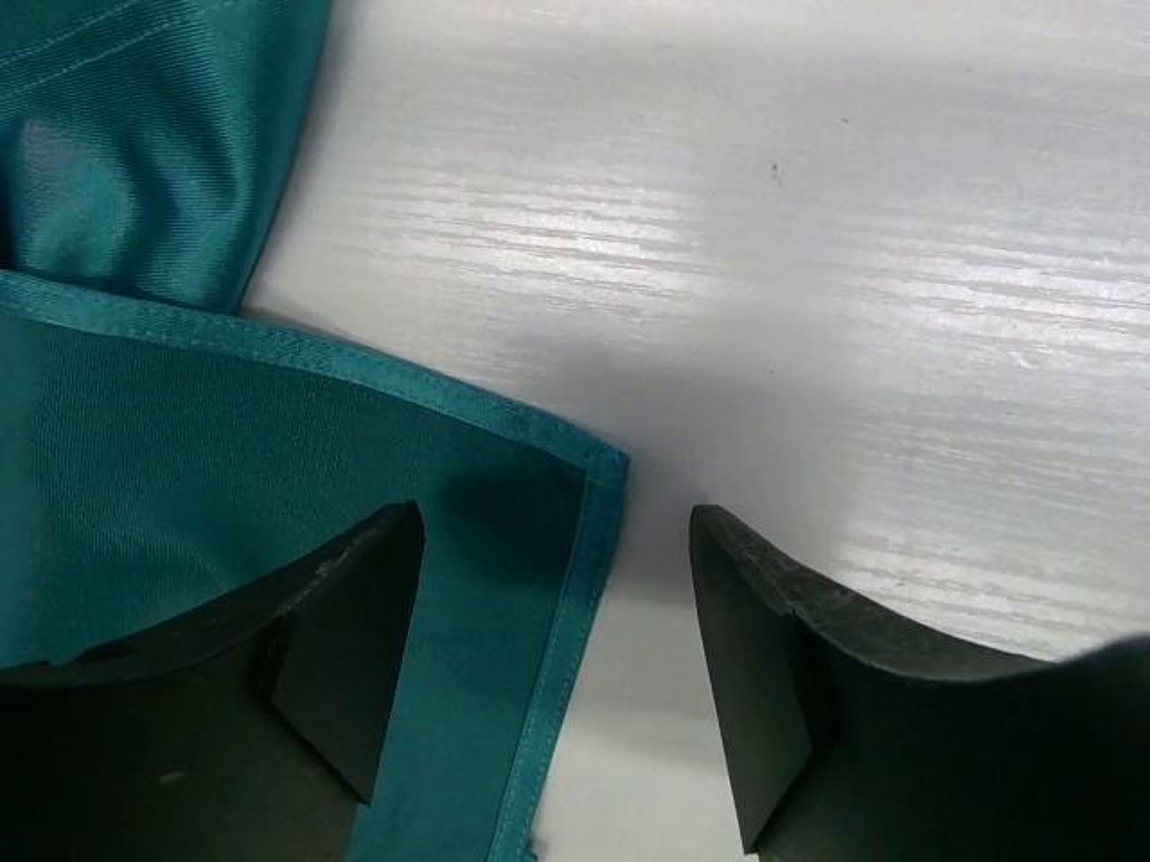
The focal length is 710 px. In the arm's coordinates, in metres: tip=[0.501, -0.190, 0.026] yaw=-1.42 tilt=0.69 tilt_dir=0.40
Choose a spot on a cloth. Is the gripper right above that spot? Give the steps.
Cloth: at (189, 444)
Going straight down, the gripper lands at: (558, 509)
Offset right in the picture ≈ -0.087 m
Offset up in the picture ≈ 0.013 m
Picture right, in the arm's axes = (cos(yaw), sin(yaw)) = (cos(-1.42), sin(-1.42)) = (0.150, -0.989)
Picture up, in the arm's axes = (-sin(yaw), cos(yaw)) = (0.989, 0.150)
Move = offset right · picture right + offset up · picture up = -0.087 · (0.150, -0.989) + 0.013 · (0.989, 0.150) = (0.000, 0.088) m
New position = tip + move = (0.501, -0.190) + (0.000, 0.088) = (0.501, -0.102) m
Length of the move = √(0.000² + 0.088²) = 0.088 m
Lined up (within 0.02 m)? 0.088 ≥ 0.02, so no
